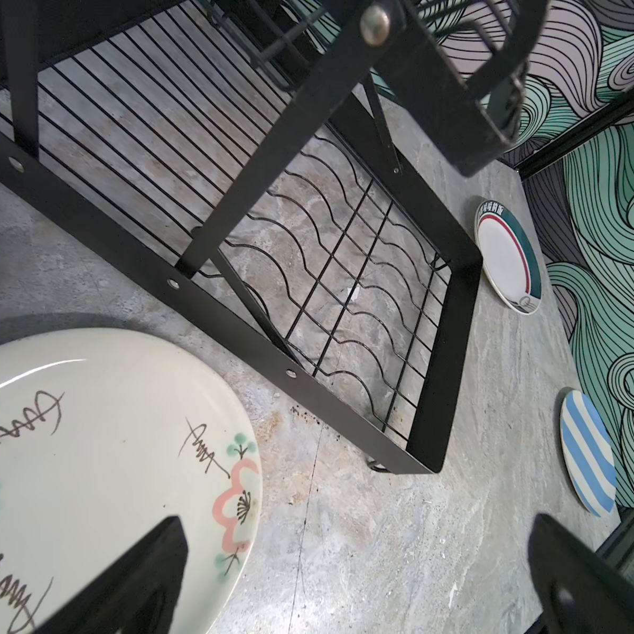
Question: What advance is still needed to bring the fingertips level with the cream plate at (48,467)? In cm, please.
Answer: 9.1 cm

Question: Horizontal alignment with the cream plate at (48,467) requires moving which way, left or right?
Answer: left

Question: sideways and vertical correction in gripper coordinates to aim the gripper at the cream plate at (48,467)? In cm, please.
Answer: left 17.7 cm and down 7.3 cm

